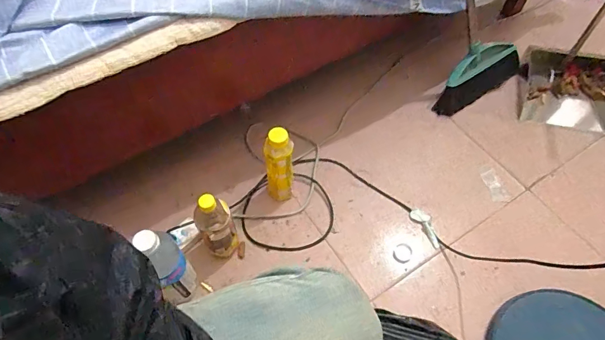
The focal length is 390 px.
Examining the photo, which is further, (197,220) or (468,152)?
(468,152)

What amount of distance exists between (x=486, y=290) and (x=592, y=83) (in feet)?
2.28

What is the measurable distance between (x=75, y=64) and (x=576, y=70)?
1.22m

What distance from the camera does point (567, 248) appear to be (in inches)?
32.97

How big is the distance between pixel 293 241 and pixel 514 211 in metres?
0.51

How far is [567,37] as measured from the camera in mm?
1197

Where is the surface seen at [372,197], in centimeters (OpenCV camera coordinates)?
(16.9, 6.5, 94.7)

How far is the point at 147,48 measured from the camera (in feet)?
2.01

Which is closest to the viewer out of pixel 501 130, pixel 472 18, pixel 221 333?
pixel 221 333

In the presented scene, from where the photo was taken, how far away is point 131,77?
62.0 cm

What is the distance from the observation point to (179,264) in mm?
703

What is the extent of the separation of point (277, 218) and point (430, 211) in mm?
356

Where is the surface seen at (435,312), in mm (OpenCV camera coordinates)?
(271, 290, 803)

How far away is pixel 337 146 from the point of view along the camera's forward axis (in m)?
1.03

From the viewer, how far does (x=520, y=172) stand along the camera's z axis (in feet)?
3.21

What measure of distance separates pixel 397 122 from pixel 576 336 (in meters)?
0.61

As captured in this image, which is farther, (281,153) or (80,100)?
(281,153)

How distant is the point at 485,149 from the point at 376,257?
42.7 centimetres

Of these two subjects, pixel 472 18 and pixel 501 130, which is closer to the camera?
pixel 501 130

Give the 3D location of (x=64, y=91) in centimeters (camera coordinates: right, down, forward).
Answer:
(-35.3, -11.6, 58.3)

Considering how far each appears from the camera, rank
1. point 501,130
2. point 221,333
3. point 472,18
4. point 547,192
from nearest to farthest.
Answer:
point 221,333 → point 547,192 → point 501,130 → point 472,18

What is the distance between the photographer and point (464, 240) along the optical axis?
87.9 centimetres

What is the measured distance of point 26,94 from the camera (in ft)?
1.85
